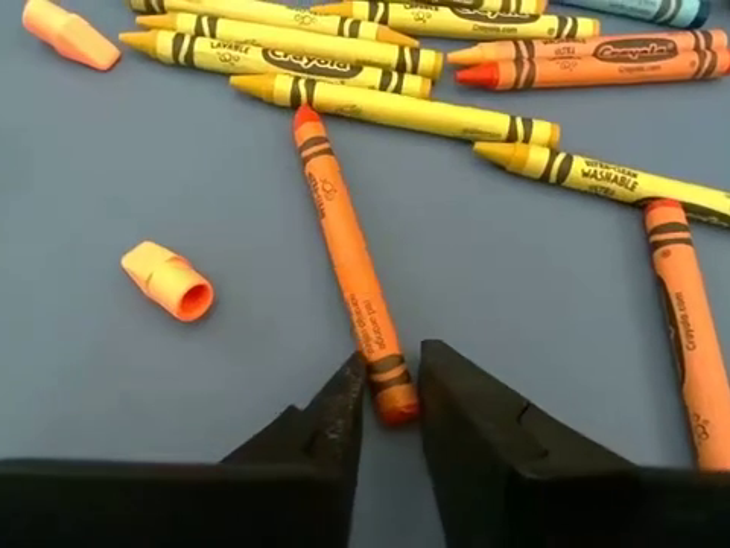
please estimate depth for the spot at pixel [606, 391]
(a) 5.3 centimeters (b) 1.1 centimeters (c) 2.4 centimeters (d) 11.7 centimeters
d
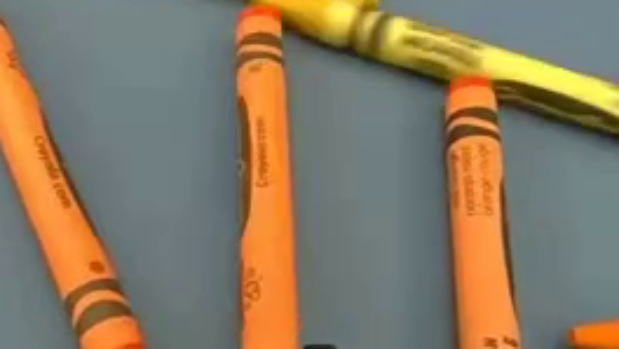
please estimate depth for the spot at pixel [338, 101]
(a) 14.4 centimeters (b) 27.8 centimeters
a
